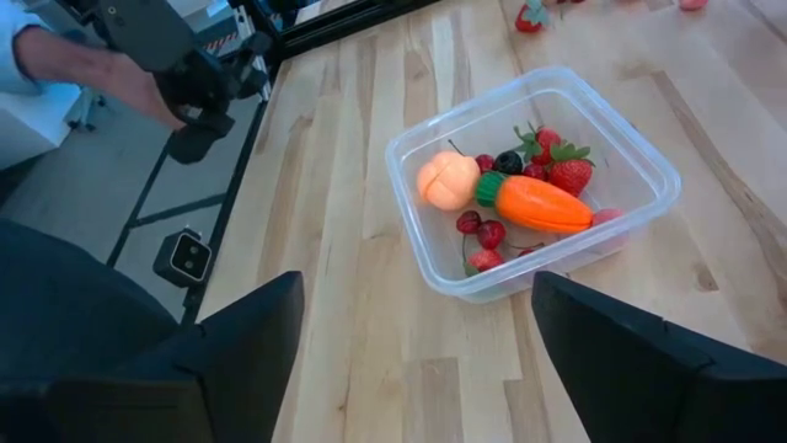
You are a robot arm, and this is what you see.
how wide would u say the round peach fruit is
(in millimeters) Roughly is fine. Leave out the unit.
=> 51
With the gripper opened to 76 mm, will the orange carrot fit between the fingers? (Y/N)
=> Y
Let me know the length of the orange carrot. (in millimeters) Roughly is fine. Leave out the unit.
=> 91
